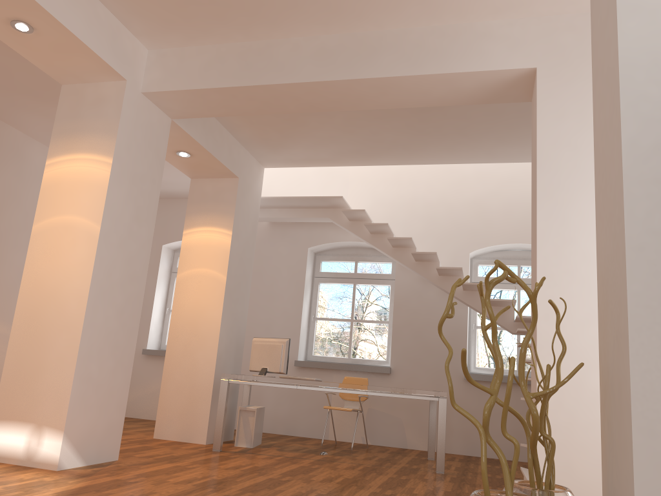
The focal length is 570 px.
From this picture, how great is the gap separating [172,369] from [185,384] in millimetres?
238

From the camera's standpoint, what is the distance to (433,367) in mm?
7497

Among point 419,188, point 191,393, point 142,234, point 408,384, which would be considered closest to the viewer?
point 142,234

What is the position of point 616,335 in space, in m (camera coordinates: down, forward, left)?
(0.20, 1.32, -0.66)

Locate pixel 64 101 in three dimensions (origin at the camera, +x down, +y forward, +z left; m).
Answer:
(-1.22, 4.76, 2.21)

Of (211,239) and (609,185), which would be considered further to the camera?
(211,239)

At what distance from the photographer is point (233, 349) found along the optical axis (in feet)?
21.9

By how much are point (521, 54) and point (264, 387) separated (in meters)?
5.67

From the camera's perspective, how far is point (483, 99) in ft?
14.7

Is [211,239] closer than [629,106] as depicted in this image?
No

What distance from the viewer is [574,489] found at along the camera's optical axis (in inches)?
130

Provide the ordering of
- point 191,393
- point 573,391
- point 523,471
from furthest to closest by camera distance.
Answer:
1. point 191,393
2. point 523,471
3. point 573,391

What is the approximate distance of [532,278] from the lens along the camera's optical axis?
3.98m

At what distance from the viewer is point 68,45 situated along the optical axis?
13.8ft

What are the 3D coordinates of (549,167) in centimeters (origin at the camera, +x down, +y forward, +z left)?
(-53, 379, -145)

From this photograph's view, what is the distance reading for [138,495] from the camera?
3438 millimetres

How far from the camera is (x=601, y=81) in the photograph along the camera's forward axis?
1575 millimetres

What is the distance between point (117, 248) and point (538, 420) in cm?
388

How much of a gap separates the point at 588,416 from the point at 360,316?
22.2ft

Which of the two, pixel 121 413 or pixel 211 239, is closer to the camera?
pixel 121 413

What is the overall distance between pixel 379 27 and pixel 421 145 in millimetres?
2203

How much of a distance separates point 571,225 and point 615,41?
8.02 feet

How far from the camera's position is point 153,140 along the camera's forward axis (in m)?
5.03
